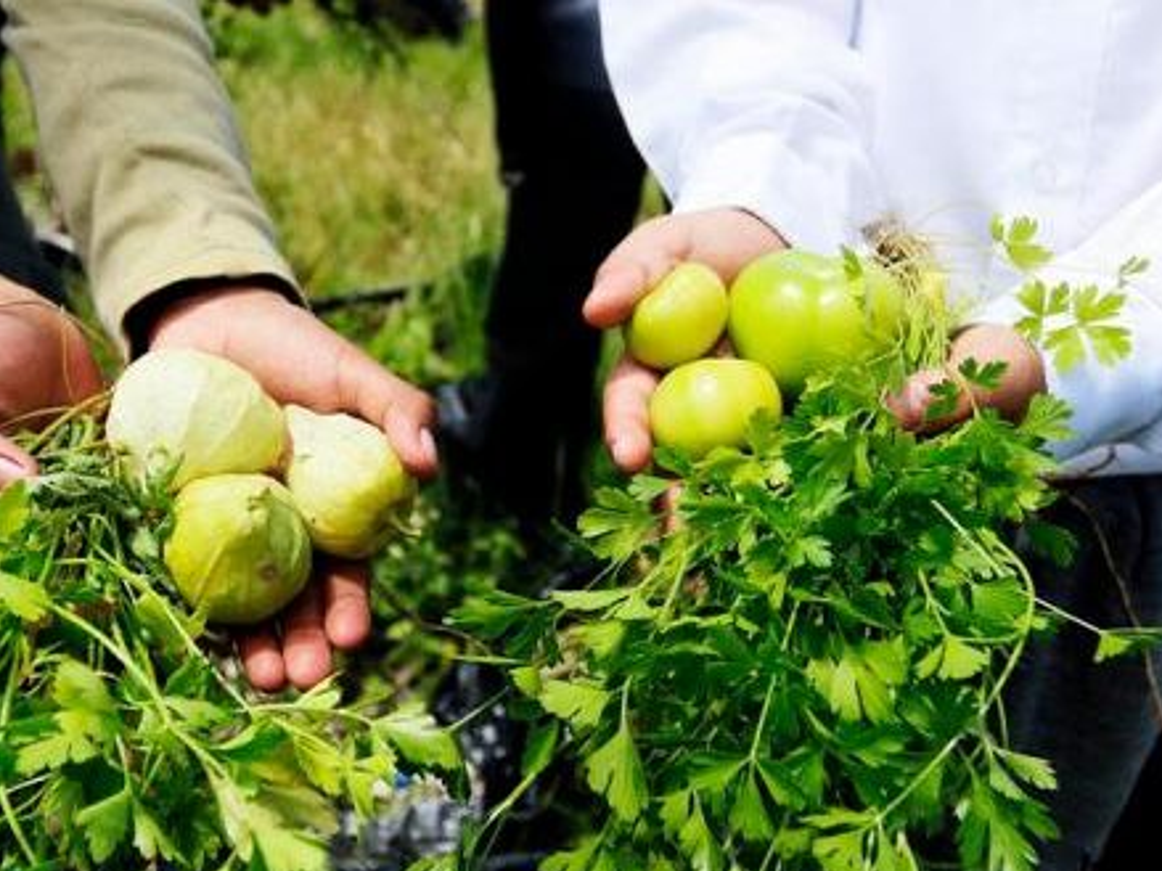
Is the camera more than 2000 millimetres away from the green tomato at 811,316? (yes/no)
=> No
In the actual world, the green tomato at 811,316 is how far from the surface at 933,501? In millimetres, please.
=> 120 millimetres
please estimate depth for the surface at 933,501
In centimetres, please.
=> 94.9 centimetres
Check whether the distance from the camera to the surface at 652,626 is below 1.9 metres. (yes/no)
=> Yes
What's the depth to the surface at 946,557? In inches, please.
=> 37.1 inches
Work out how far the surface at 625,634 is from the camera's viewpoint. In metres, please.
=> 0.953 metres
